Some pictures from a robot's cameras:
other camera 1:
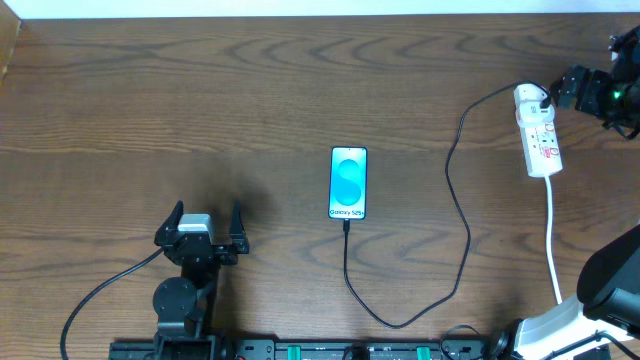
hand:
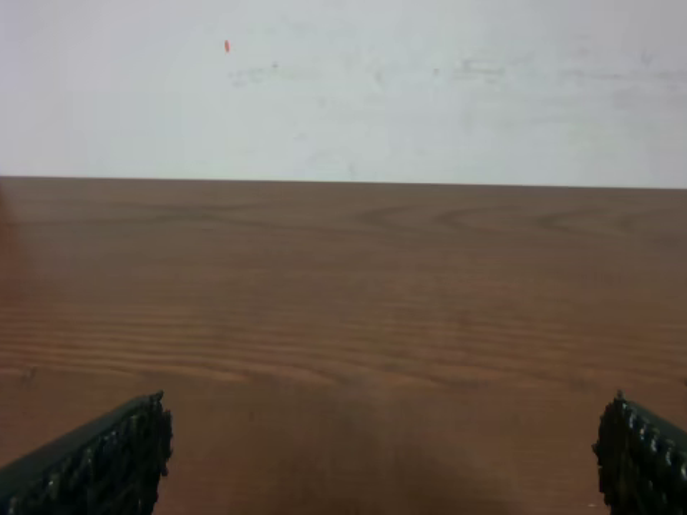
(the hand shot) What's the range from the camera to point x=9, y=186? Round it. 65 cm
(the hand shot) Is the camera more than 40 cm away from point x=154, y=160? Yes
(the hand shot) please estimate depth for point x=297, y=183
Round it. 62 cm
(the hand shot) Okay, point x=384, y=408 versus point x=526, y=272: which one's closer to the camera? Point x=384, y=408
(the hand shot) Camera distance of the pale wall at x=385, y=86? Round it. 56 cm
